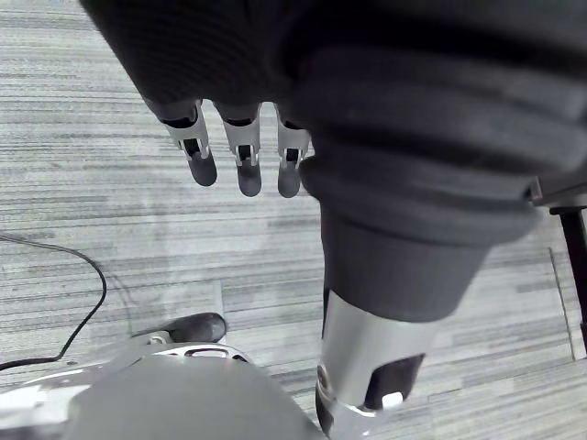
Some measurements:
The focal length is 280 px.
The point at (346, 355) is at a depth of 3 inches.
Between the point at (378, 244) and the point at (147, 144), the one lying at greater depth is the point at (147, 144).
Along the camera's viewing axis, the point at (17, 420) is 6 inches out.
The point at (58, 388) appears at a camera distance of 7 inches.
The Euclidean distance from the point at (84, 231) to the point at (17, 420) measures 19 inches.
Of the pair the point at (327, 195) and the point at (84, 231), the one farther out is the point at (84, 231).
